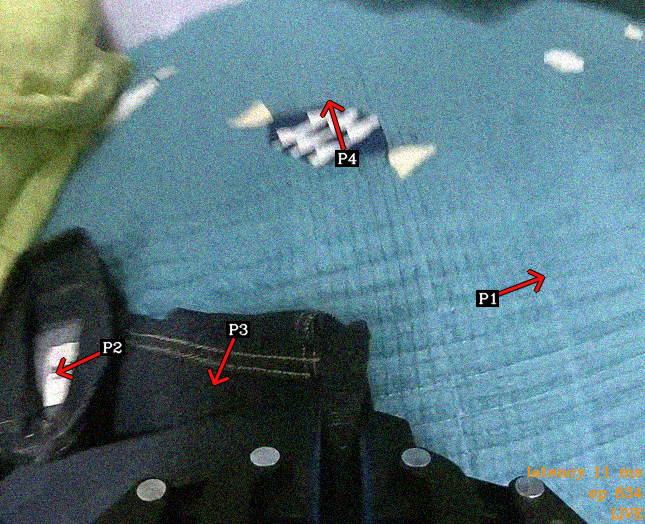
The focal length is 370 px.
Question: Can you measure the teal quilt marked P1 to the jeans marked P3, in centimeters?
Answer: Approx. 18.1 centimeters.

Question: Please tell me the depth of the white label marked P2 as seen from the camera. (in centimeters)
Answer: Approx. 20.4 centimeters.

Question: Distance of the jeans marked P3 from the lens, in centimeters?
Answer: Approx. 17.0 centimeters.

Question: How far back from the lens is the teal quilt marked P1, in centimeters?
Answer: Approx. 17.3 centimeters.

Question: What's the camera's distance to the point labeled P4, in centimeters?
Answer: Approx. 28.8 centimeters.

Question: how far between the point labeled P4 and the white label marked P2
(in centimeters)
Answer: Approx. 29.7 centimeters.

